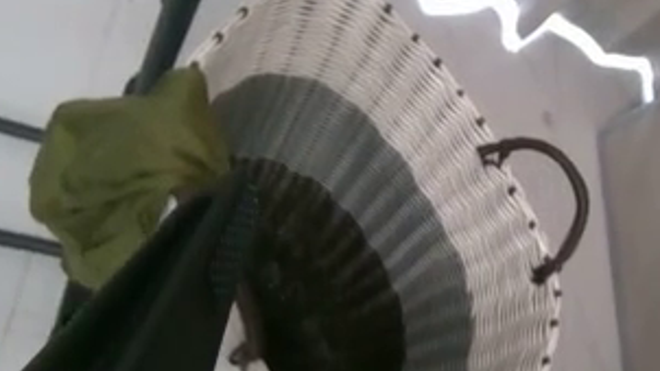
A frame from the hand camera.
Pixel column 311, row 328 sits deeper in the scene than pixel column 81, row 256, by 39.2 centimetres.
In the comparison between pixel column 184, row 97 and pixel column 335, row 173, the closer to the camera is pixel column 184, row 97.
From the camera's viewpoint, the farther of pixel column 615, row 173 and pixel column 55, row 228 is pixel column 615, row 173.
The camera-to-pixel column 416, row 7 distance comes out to 134.9 centimetres.
